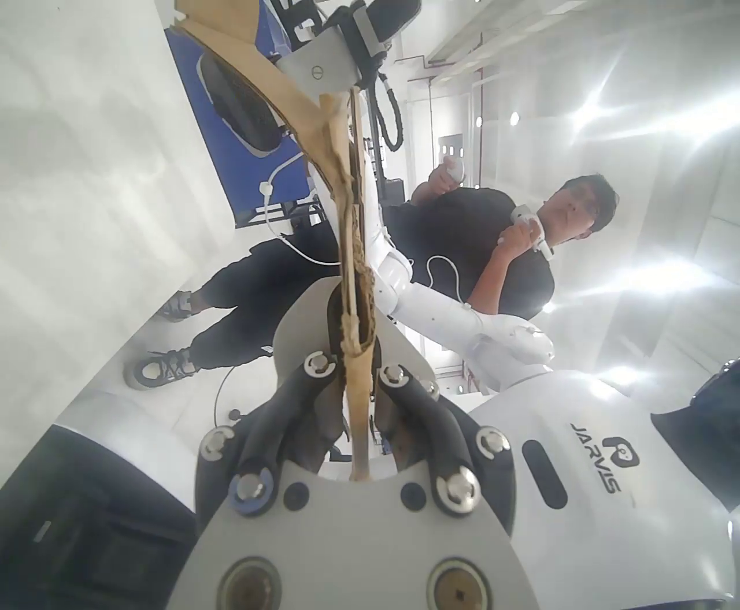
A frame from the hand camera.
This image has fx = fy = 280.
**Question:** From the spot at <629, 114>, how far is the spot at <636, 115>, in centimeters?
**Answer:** 10.8 centimeters.

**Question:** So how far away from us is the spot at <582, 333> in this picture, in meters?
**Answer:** 4.532 meters.

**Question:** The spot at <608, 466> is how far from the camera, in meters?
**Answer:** 0.251 meters.

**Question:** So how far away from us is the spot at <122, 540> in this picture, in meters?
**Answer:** 0.518 meters.

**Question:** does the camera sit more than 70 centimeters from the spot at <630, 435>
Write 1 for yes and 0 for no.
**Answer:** 0

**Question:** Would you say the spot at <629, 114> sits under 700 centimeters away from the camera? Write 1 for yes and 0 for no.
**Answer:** 1

